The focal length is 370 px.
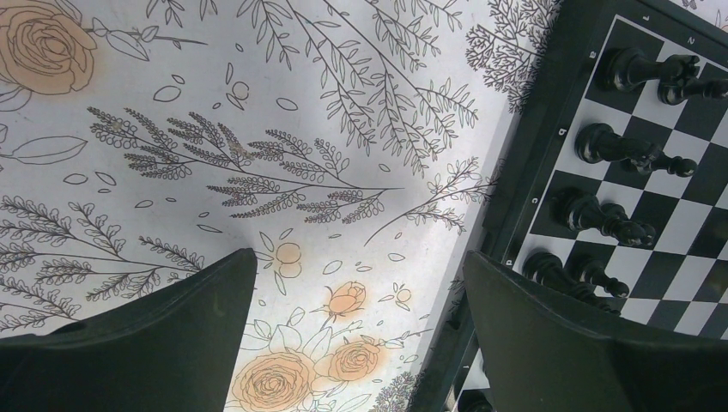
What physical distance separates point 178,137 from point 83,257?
2.23 inches

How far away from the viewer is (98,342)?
2.40 inches

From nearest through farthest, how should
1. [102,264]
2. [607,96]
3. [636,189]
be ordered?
[102,264] → [607,96] → [636,189]

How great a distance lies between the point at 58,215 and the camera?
0.125 m

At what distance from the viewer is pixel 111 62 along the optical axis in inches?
4.49

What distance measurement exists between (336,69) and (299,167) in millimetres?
39

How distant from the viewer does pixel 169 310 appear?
84mm

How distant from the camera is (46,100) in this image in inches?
4.44

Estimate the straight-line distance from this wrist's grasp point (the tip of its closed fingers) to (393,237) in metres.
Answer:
0.027

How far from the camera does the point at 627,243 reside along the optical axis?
0.497 feet

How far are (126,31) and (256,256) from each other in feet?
0.286

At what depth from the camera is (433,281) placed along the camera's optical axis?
0.189 meters

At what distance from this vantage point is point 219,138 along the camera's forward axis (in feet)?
0.433

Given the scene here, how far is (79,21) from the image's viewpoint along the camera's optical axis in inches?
4.26

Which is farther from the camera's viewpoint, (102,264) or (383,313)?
(383,313)

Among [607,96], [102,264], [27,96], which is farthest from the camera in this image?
[607,96]

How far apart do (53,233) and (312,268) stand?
0.309 feet

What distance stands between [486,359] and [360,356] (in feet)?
0.282

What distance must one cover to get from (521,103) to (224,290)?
145 millimetres

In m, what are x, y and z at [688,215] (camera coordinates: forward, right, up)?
(0.209, 0.184, -0.003)

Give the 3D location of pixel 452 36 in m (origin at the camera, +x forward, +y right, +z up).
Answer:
(0.145, 0.034, 0.068)

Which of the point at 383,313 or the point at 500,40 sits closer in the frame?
the point at 500,40

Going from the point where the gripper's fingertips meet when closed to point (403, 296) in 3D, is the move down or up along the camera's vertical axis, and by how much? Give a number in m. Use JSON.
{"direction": "down", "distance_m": 0.025}

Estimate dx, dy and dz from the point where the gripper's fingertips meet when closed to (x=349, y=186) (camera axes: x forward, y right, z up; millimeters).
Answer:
(5, -5, 28)

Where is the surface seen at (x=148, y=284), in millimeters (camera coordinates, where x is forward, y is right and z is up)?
(144, -85, -29)

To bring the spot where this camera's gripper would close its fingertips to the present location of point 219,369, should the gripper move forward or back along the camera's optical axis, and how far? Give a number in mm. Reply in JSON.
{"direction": "back", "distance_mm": 37}

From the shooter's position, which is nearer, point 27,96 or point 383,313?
point 27,96
